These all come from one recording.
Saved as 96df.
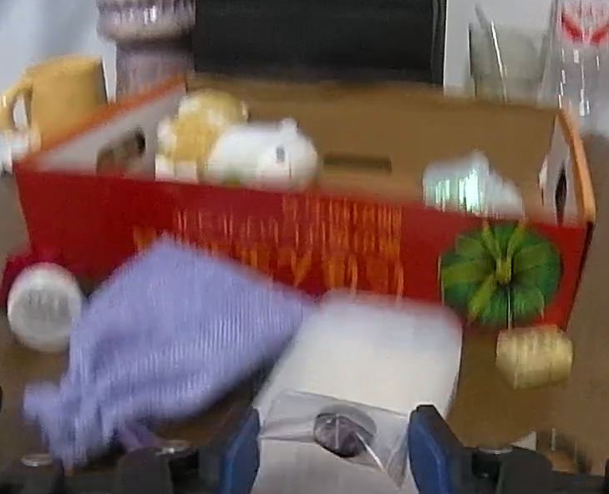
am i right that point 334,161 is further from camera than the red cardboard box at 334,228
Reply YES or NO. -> YES
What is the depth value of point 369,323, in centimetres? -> 24.9
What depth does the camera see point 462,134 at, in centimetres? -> 48.3
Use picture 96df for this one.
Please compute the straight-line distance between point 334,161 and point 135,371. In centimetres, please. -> 32.5
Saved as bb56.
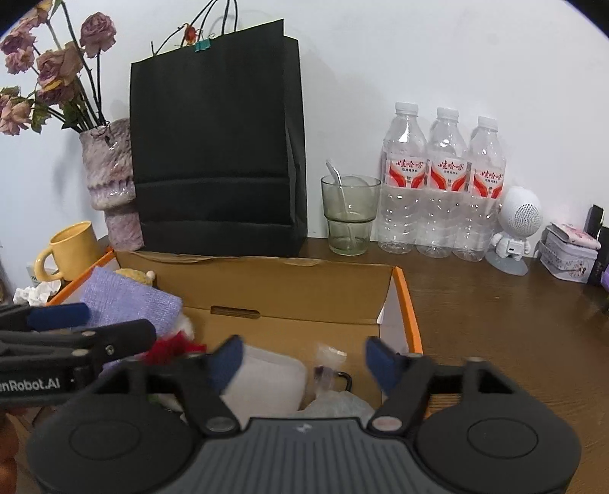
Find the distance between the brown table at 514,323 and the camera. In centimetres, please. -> 27.0
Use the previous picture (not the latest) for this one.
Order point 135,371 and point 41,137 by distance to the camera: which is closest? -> point 135,371
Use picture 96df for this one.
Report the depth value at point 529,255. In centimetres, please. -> 27.4
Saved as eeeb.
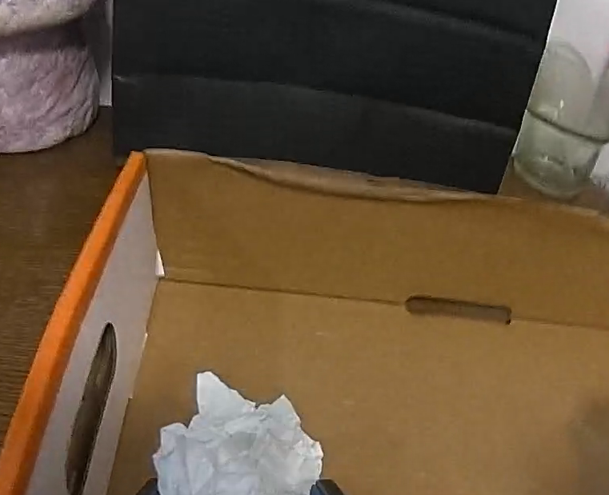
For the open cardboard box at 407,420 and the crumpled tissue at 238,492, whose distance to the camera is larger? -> open cardboard box
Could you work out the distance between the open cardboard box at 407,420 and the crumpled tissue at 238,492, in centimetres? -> 13.4
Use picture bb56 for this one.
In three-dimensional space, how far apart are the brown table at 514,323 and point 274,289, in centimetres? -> 28.7
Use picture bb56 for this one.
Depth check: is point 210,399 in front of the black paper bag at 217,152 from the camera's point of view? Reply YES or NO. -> YES
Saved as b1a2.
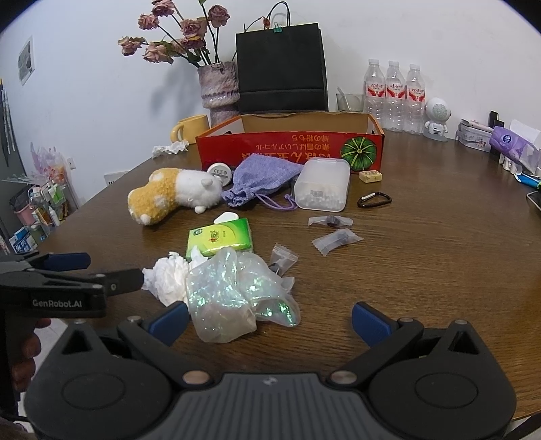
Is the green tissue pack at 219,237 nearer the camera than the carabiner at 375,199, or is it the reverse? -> green tissue pack
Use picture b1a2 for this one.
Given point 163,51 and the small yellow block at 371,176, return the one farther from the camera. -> point 163,51
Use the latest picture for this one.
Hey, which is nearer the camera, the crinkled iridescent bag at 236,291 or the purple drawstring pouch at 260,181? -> crinkled iridescent bag
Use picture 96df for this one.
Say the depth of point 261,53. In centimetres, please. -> 62.7
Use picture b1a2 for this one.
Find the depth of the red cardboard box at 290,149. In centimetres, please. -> 39.4
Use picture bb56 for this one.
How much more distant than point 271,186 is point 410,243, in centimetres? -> 8.3
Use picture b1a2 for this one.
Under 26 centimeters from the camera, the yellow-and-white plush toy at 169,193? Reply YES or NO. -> NO
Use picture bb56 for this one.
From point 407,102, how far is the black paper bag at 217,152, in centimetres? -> 28.3
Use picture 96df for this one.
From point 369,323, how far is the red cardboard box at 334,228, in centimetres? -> 6.6
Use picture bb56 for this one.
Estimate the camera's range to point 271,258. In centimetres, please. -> 26.2
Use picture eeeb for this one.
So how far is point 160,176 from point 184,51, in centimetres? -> 12.0
